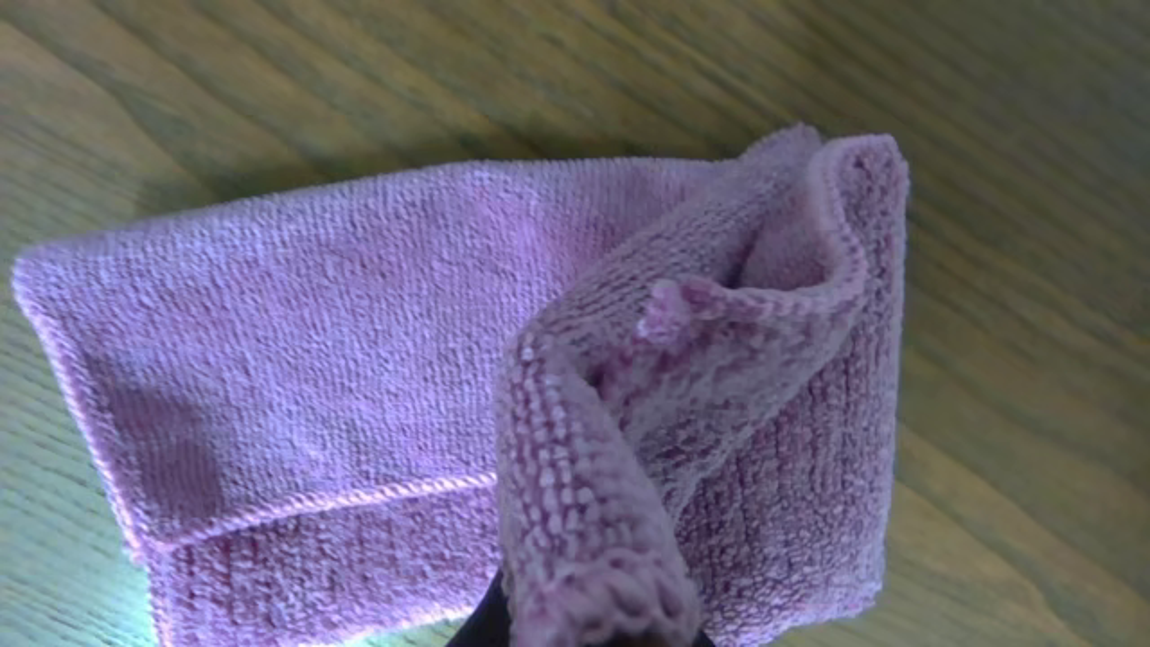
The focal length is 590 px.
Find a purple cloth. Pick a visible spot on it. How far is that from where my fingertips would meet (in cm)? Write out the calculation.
Where the fingertips would meet: at (568, 535), depth ≈ 9.5 cm
Purple cloth: at (277, 329), depth ≈ 13.4 cm
Forward = object depth - fingertip depth = 13.4 - 9.5 = 3.9 cm
Right of the fingertips ≈ -6.7 cm
Down from the fingertips ≈ -3.3 cm
Distance = sqrt(forward^2 + right^2 + down^2) = sqrt(3.9^2 + (-6.7)^2 + (-3.3)^2) = 8.4 cm
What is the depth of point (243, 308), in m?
0.132
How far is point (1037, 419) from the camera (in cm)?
16.8
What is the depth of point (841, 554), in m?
0.119
